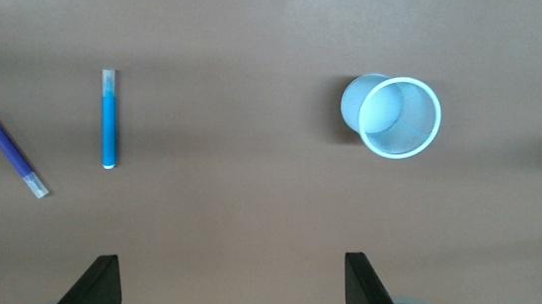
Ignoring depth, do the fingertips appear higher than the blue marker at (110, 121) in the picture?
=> no
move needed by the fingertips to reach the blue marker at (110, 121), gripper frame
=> left: 6.9 inches, then up: 0.8 inches, then forward: 13.1 inches
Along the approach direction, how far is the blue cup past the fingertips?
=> roughly 13.3 inches
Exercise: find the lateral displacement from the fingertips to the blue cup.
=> right: 7.6 inches
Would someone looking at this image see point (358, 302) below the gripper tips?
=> yes
